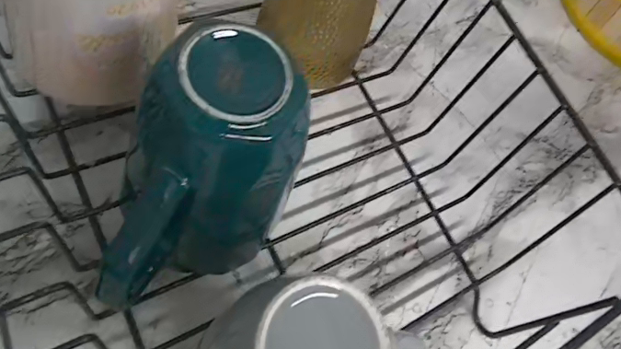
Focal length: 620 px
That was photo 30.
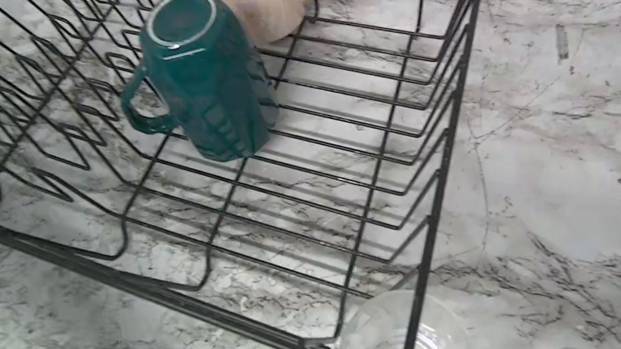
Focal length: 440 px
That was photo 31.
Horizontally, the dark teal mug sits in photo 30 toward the left.
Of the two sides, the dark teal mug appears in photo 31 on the left.
